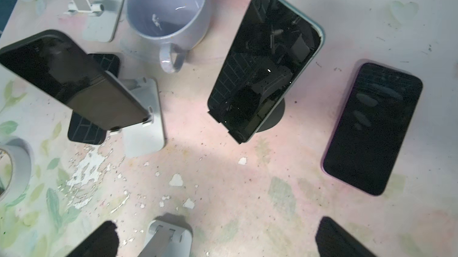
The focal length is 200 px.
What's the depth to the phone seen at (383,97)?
approximately 25.4 cm
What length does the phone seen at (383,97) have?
approximately 14.6 cm
